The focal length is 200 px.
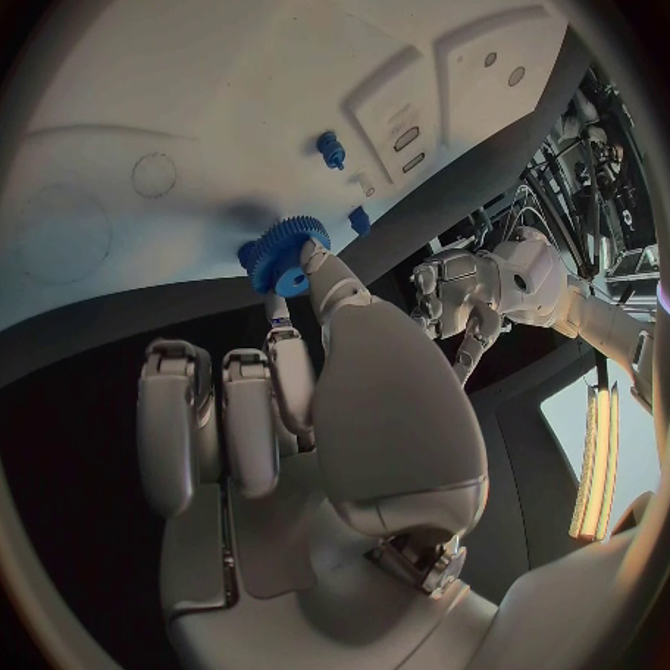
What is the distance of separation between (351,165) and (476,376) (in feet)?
9.38

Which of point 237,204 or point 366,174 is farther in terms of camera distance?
point 366,174

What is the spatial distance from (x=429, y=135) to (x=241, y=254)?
0.18 metres

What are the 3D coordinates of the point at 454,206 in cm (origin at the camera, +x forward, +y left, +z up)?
(36.0, -26.8, 22.8)

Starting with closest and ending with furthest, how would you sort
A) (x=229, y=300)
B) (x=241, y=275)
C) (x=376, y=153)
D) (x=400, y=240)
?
(x=376, y=153) → (x=241, y=275) → (x=229, y=300) → (x=400, y=240)

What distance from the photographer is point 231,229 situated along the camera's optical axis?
0.419 ft

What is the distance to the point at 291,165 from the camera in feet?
0.35

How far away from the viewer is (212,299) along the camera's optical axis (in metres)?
0.20

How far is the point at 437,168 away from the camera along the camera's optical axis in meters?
0.19

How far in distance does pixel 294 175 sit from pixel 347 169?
4.6 centimetres

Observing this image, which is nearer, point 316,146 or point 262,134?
point 262,134

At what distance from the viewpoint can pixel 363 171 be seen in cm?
14.8

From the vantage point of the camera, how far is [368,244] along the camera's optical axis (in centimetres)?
32.9

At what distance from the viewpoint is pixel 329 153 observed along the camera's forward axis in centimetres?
10.0

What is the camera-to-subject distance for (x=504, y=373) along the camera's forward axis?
207.0 centimetres

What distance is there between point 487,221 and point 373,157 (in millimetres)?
1307

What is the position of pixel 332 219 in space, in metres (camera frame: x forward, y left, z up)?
(0.196, 0.002, 0.098)

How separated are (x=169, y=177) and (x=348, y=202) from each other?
0.514ft

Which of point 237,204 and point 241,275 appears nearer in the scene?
point 237,204

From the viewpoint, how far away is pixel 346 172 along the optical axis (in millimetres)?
140

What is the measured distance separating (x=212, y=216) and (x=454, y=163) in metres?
0.28

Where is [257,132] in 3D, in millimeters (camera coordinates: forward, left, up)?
(76, 39, 83)

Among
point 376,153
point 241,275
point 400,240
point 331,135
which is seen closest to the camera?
point 331,135
